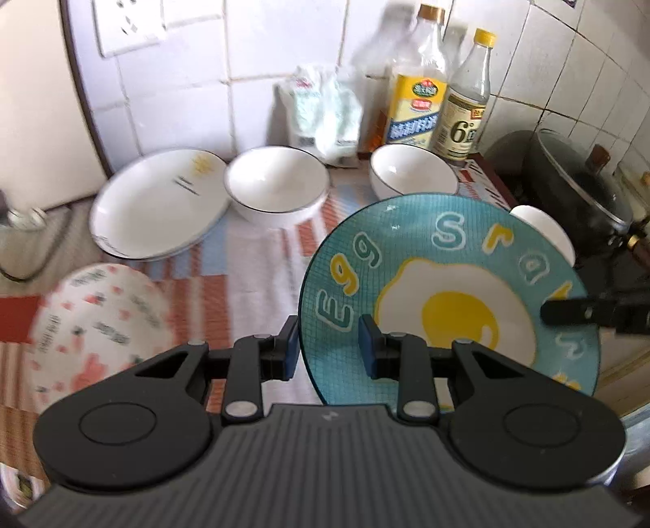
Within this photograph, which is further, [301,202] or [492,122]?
[492,122]

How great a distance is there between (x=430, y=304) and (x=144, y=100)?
1.384 feet

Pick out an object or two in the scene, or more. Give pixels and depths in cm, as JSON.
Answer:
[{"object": "blue egg plate", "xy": [446, 284], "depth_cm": 19.3}]

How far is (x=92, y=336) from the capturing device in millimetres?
235

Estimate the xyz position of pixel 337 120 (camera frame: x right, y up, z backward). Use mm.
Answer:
(13, 181, -396)

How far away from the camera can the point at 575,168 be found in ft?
1.518

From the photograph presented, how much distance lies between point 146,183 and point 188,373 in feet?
1.319

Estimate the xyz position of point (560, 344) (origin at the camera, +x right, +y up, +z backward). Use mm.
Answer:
(149, -60, -145)

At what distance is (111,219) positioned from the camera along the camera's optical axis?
1.070 ft

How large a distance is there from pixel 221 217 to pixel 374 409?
0.346 meters

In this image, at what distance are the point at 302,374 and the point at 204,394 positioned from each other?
7.78 inches

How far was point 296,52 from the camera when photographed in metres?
0.335

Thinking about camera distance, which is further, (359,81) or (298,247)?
(359,81)

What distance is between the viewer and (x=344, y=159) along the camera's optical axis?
42.5cm

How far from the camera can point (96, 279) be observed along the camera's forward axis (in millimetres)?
260

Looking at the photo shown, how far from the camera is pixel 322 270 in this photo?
0.170 meters

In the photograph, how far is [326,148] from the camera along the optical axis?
404mm

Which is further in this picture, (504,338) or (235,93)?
(235,93)
